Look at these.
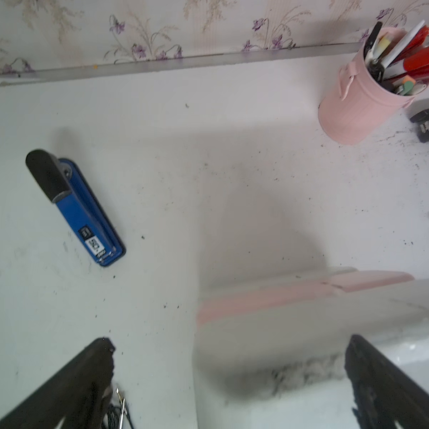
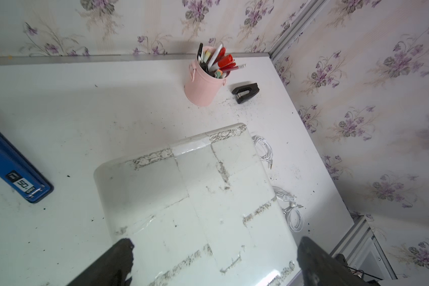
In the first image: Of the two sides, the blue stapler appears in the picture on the left.
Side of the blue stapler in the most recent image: left.
